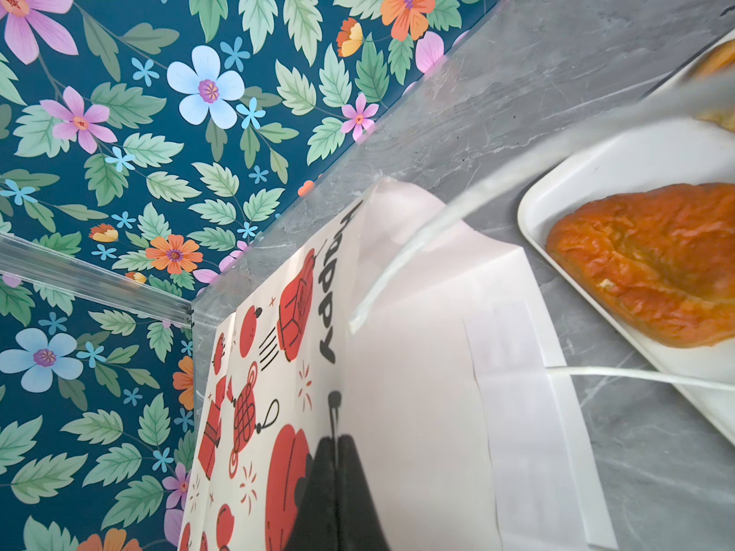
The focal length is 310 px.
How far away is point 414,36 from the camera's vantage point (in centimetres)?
42.3

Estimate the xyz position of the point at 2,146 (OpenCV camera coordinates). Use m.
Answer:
(-0.427, -0.143, 0.322)

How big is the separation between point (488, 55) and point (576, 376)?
34.8 cm

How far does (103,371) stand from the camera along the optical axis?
43.2 cm

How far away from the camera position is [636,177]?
0.26 m

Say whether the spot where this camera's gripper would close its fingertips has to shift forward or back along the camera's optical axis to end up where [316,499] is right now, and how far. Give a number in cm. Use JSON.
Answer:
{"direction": "back", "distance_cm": 2.4}

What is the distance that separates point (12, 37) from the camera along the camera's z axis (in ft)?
0.90

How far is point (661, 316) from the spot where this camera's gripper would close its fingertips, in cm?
21.6

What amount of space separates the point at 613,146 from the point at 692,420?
7.66 inches

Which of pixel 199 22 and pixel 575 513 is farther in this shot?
pixel 199 22

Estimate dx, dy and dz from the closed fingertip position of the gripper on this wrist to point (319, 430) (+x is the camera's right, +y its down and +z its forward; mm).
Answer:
(-5, -7, 2)

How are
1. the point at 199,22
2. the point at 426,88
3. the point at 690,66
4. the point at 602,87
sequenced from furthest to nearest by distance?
the point at 426,88 → the point at 199,22 → the point at 602,87 → the point at 690,66

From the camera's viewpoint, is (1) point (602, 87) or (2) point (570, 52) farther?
(2) point (570, 52)

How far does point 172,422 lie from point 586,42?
27.81 inches

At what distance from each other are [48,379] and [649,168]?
68.1 cm

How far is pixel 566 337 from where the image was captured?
9.71 inches

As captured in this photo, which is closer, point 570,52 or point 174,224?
point 570,52

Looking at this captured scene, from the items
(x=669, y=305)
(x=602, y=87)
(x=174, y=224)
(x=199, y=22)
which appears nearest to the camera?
(x=669, y=305)

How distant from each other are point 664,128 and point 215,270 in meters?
0.61

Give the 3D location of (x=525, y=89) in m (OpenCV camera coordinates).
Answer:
(0.163, -0.182, 0.343)

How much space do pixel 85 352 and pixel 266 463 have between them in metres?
0.48

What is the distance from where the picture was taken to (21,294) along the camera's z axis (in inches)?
15.50

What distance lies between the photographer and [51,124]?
32.8 centimetres

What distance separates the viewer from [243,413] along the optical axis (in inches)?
6.57

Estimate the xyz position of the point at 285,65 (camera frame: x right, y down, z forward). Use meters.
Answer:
(-0.106, -0.250, 0.388)

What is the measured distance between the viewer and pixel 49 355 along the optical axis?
1.263 ft

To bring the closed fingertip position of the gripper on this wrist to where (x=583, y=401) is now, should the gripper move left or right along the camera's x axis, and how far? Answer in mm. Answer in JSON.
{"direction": "right", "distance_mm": 158}
